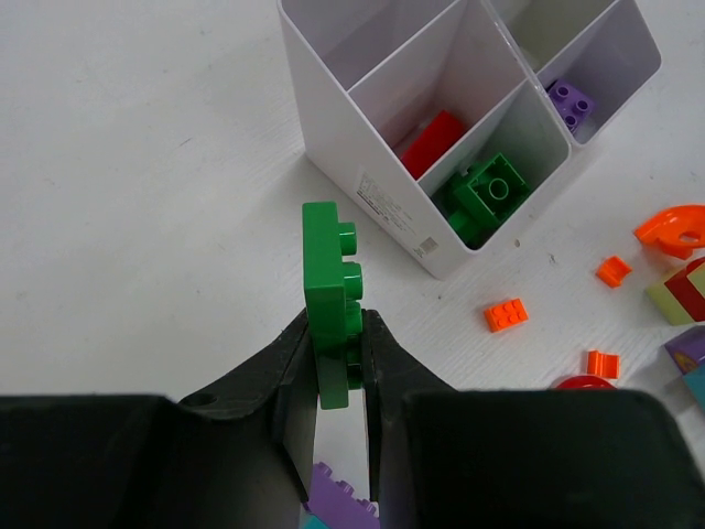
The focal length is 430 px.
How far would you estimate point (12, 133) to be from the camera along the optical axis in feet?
1.024

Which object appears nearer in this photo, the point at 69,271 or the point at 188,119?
the point at 69,271

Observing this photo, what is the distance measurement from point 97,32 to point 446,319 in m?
0.349

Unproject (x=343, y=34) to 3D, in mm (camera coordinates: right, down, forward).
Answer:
(-7, -135, 246)

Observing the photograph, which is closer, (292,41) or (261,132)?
(292,41)

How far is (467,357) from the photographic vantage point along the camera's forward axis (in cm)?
28.6

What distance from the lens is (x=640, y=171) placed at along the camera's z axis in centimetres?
32.9

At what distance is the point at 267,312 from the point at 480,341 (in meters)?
0.144

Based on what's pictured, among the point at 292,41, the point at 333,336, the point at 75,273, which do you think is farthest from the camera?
the point at 75,273

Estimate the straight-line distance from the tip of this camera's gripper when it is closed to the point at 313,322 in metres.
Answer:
0.037

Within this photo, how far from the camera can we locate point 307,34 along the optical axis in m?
0.221

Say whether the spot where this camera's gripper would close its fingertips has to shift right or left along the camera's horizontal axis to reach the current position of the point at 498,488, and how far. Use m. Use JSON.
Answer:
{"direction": "right", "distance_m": 0.016}

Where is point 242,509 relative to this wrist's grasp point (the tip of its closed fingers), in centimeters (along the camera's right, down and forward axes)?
(-1.0, 1.6, -9.1)

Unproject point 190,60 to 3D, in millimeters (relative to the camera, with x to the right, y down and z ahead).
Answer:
(-130, -165, 335)

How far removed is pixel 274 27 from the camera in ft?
1.139

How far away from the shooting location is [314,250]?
4.32 inches

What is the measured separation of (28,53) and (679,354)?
0.521 metres

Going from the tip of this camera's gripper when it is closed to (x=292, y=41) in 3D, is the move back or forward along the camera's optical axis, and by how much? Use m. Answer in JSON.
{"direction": "forward", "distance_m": 0.052}

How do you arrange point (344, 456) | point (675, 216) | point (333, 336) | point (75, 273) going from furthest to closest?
point (675, 216)
point (75, 273)
point (344, 456)
point (333, 336)

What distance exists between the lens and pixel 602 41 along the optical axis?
0.934 feet

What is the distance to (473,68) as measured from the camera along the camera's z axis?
259mm

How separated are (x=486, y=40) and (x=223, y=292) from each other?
0.222m

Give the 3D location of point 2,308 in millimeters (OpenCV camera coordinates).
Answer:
(-232, 25, 280)

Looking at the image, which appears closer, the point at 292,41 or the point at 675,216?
the point at 292,41

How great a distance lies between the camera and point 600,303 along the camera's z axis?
30.0 cm

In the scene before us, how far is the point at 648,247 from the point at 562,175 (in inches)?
3.17

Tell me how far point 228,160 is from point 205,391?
0.265 metres
